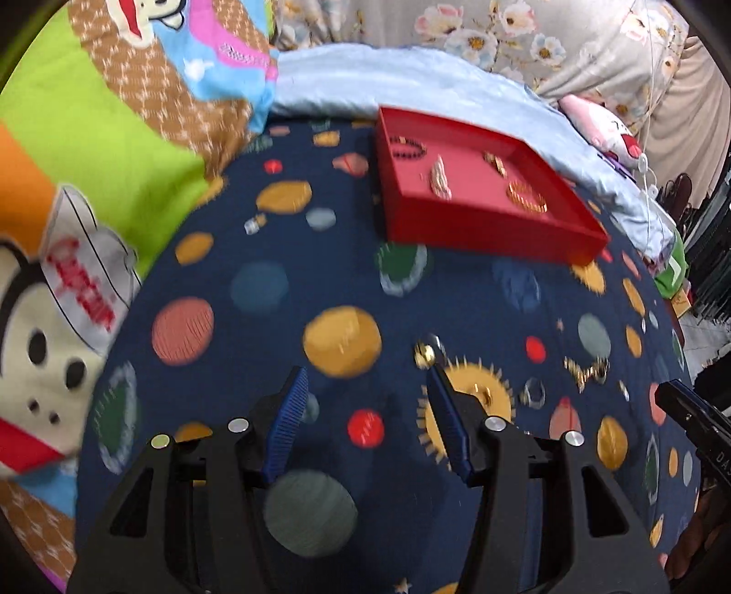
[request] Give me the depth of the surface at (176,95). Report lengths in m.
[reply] Approximately 0.220 meters
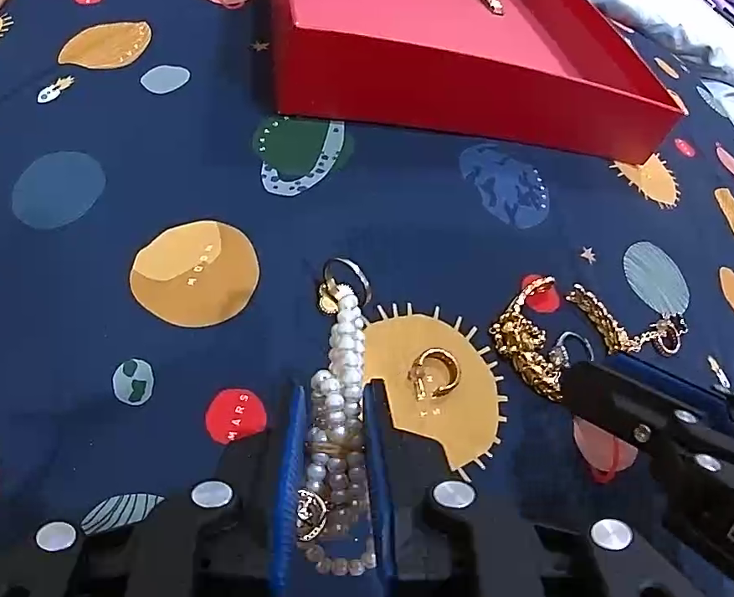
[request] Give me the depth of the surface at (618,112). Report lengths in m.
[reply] Approximately 0.253 meters
